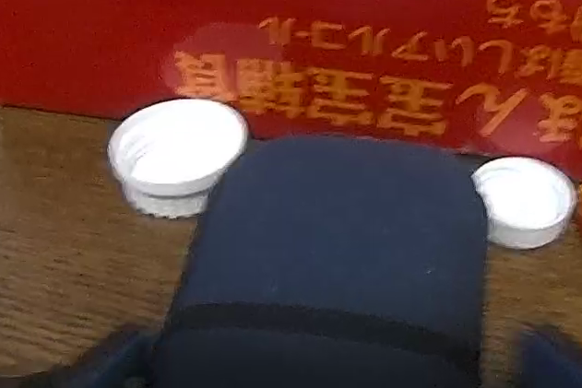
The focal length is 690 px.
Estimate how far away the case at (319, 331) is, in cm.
13.4
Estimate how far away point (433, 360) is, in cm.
11.9
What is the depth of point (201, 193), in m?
0.194
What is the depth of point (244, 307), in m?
0.127
